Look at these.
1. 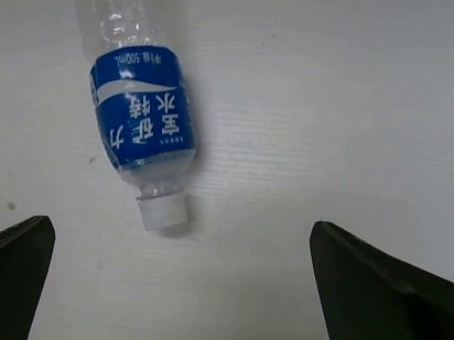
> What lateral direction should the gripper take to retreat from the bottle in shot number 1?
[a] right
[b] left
[a]
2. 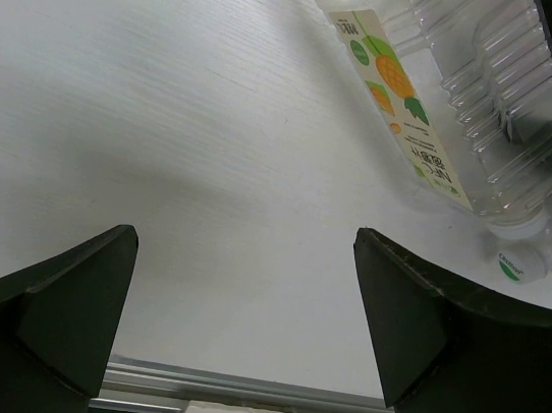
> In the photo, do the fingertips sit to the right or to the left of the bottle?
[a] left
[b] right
[a]
